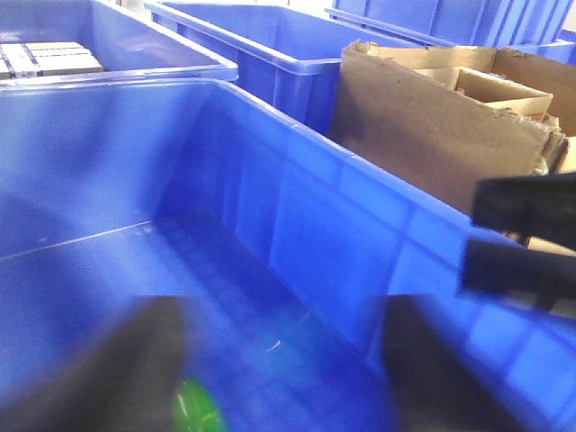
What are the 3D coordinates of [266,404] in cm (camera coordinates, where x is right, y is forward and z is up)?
(-0.7, 32.0, -15.0)

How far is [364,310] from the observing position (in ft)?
1.17

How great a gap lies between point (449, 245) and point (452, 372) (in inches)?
8.33

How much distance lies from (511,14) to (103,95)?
2.354 feet

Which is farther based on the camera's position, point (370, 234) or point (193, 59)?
point (193, 59)

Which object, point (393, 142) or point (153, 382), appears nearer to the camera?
point (153, 382)

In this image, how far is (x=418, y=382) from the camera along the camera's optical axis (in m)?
0.08

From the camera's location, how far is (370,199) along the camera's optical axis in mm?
324

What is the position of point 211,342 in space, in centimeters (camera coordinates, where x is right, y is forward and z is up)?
(-5.4, 36.3, -12.0)

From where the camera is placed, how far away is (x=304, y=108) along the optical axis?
60.4cm

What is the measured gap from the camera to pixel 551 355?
9.67 inches

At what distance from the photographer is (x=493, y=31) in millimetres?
773

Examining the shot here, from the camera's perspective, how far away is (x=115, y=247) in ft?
1.44

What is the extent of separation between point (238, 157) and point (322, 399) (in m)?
0.23

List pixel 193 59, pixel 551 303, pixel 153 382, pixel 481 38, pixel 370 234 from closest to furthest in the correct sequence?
1. pixel 153 382
2. pixel 551 303
3. pixel 370 234
4. pixel 193 59
5. pixel 481 38

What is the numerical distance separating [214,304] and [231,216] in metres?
0.12

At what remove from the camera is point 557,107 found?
687 millimetres

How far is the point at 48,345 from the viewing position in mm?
341

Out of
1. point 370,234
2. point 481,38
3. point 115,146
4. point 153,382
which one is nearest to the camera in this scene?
point 153,382

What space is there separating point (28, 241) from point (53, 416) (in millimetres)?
397

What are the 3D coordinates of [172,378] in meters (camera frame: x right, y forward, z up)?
(-0.023, 0.097, -0.040)

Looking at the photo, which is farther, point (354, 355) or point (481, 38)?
point (481, 38)

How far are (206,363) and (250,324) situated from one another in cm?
4.9
